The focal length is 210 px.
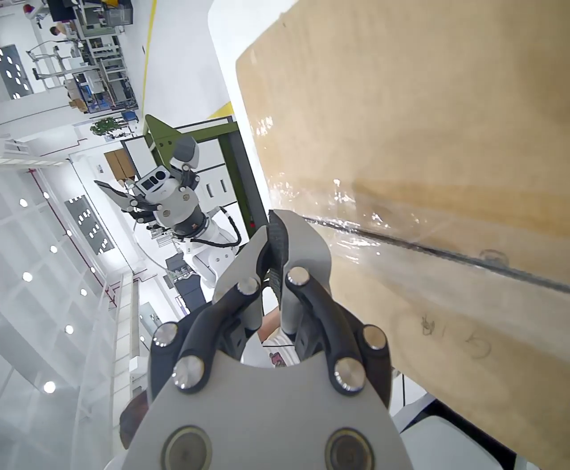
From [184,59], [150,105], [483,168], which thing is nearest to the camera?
[483,168]

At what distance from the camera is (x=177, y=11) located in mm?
1800

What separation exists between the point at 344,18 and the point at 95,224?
24.398ft

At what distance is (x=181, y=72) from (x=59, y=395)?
18.664 ft

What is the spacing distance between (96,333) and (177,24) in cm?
631.8

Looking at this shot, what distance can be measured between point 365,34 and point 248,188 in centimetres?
96.7

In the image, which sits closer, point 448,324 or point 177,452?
point 177,452

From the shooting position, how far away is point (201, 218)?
0.37 metres

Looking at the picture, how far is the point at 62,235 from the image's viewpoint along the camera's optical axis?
5325 millimetres

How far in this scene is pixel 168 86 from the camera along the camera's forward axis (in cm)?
292.0

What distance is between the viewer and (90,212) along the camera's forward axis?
5.48 m

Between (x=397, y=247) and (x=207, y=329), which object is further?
(x=397, y=247)

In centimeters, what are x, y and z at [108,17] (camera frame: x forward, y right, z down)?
(293.4, -263.4, -328.5)

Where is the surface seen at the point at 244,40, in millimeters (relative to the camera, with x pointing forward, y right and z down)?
(354, -57, -326)

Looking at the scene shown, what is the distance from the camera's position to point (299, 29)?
0.09 m

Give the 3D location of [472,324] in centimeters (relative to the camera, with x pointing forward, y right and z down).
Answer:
(9.0, 9.1, 4.6)

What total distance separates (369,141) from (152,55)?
4.25 m

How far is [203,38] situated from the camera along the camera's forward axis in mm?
1635

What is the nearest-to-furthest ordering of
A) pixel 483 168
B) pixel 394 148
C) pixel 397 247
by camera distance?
pixel 483 168 < pixel 394 148 < pixel 397 247

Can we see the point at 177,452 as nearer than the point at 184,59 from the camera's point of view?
Yes

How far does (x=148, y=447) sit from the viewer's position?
0.138 feet

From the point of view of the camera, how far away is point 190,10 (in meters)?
1.61

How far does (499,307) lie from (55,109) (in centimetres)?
684.2
